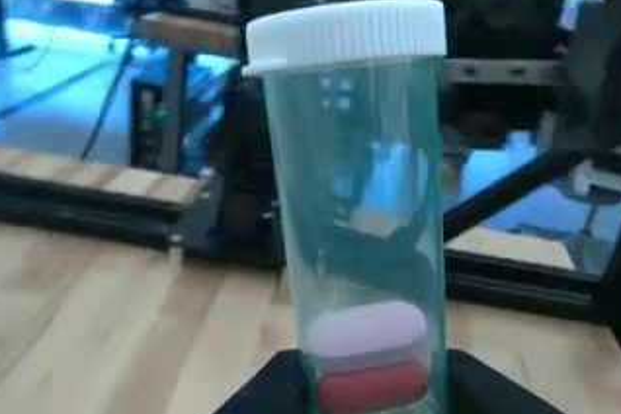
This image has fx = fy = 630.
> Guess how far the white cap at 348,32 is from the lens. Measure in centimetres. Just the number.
8.0
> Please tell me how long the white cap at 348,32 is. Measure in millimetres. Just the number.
27
